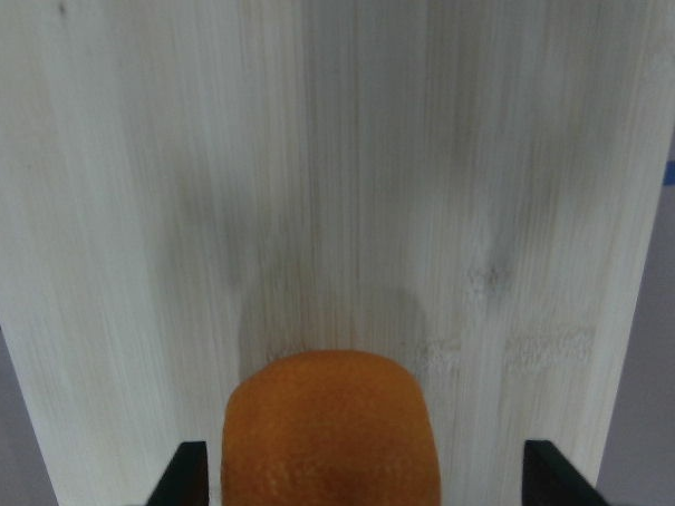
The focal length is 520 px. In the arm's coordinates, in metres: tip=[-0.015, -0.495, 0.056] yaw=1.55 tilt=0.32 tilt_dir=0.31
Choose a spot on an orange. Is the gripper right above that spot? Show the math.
Orange: pixel (329, 454)
Spot straight below the gripper: (360, 454)
Offset right in the picture ≈ -0.011 m
Offset up in the picture ≈ 0.015 m
Picture right, in the arm's axes = (cos(yaw), sin(yaw)) = (cos(1.55), sin(1.55)) = (0.021, 1.000)
Picture up, in the arm's axes = (-sin(yaw), cos(yaw)) = (-1.000, 0.021)
Move = offset right × picture right + offset up × picture up = -0.011 × (0.021, 1.000) + 0.015 × (-1.000, 0.021) = (-0.015, -0.011) m
Goal = tip + move = (-0.015, -0.495) + (-0.015, -0.011) = (-0.030, -0.506) m
Length of the move = √((-0.015)² + (-0.011)²) = 0.019 m
Lined up (within 0.02 m)? 0.019 < 0.02, so yes
